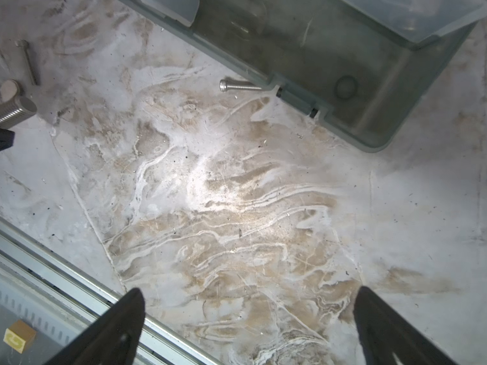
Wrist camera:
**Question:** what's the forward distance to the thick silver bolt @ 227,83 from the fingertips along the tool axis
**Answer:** approx. 118 millimetres

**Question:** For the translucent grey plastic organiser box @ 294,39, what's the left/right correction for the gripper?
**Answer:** right by 34 millimetres

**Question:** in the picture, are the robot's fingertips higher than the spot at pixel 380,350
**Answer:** yes

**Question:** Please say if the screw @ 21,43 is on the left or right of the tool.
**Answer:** left

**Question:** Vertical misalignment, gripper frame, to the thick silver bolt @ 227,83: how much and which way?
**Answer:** up by 72 millimetres

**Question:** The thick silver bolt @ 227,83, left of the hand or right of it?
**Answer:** left

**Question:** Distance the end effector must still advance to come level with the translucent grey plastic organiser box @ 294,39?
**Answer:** approx. 118 millimetres

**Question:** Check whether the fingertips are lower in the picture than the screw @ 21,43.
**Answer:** yes

